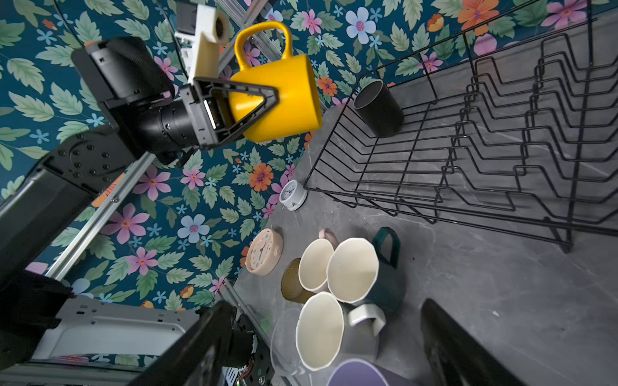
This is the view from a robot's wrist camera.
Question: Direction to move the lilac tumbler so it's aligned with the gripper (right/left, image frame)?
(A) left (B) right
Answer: A

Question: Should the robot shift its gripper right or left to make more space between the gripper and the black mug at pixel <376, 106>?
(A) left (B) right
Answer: A

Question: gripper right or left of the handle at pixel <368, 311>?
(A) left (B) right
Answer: A

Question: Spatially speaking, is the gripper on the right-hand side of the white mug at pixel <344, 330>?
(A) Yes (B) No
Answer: B

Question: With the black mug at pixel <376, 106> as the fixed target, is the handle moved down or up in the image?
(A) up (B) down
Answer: A

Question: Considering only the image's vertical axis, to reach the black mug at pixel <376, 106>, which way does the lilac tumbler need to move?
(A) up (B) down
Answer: A

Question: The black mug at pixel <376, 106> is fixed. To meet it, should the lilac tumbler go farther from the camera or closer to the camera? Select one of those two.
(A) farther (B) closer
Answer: A

